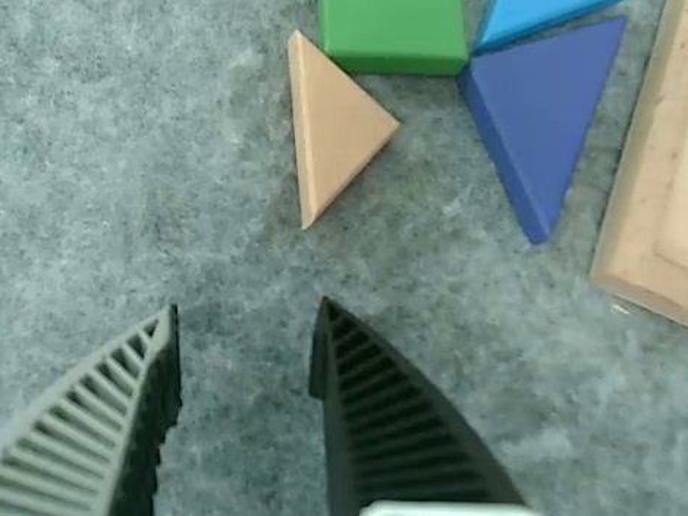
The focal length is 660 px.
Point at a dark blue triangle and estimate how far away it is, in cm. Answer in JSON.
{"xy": [528, 93], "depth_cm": 16.2}
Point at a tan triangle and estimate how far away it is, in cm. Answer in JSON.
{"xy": [344, 126], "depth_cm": 15.3}
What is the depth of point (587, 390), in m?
0.156
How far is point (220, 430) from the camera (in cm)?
14.4
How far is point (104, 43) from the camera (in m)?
0.162
